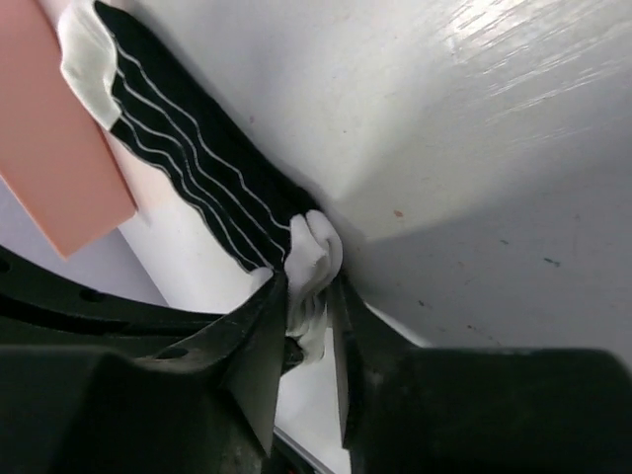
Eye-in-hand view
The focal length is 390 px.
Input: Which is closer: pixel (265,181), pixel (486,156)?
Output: pixel (486,156)
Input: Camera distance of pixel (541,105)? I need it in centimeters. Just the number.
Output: 6.4
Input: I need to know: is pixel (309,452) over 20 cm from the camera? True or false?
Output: True.
